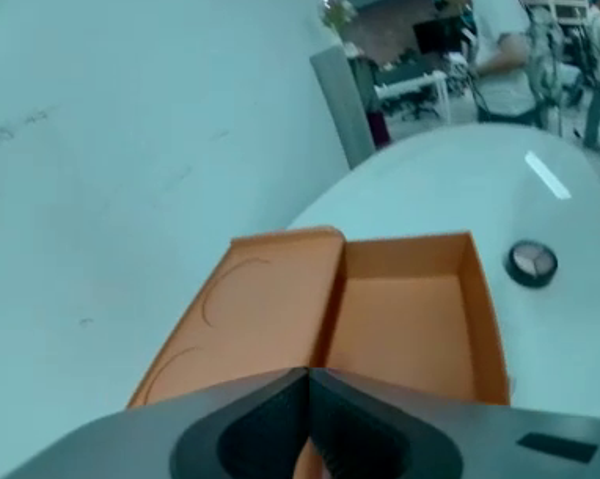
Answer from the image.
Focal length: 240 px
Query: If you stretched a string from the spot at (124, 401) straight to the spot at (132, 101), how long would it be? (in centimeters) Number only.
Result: 35.6
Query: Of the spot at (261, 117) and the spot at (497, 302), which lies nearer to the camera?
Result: spot at (497, 302)
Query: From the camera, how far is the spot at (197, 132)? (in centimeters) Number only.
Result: 33.8
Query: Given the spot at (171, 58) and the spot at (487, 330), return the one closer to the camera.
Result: spot at (487, 330)
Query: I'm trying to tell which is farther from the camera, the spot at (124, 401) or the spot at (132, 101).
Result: spot at (132, 101)
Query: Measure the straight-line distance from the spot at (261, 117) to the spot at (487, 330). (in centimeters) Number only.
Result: 53.9
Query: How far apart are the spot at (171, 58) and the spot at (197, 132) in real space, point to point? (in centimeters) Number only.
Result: 12.6
